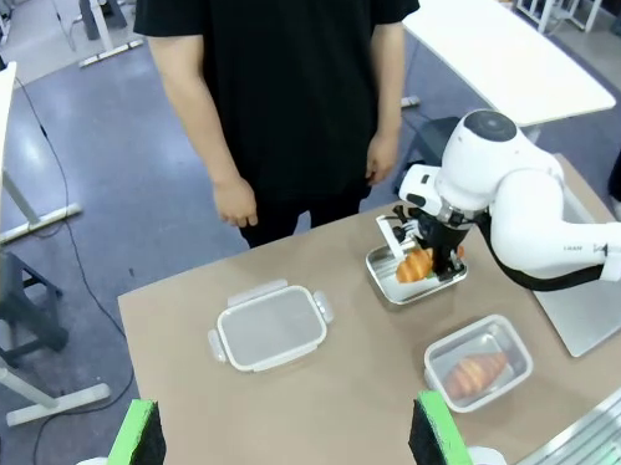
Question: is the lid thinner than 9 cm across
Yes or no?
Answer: no

